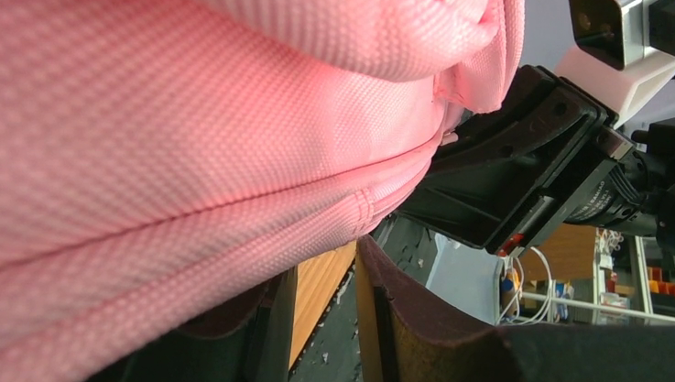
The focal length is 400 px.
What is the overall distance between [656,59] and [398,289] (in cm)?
19.7

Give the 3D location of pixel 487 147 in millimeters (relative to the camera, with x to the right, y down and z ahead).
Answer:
(83, -24, 219)

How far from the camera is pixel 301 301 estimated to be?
0.213 meters

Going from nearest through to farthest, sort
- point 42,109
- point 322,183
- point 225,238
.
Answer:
point 42,109 < point 225,238 < point 322,183

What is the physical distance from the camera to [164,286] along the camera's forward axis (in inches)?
2.46

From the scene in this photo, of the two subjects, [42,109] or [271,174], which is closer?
[42,109]

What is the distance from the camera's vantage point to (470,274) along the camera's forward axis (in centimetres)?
55.9

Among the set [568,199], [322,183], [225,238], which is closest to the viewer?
[225,238]

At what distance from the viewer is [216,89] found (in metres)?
0.062

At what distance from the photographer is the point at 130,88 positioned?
0.052 m

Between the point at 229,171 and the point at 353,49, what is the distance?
0.030 meters

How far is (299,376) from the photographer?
0.696 ft

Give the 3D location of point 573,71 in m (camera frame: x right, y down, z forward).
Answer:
(0.133, -0.067, 0.224)

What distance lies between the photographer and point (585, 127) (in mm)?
202

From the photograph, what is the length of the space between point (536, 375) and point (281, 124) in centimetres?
5.8

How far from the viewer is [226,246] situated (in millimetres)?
71

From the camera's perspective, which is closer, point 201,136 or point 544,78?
point 201,136

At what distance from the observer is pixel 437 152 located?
0.769ft

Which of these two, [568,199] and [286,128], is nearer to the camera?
[286,128]

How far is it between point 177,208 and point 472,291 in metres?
0.583

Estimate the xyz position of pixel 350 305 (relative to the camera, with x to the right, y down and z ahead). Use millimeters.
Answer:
(8, 75, 258)

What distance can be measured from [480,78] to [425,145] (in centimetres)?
3.2
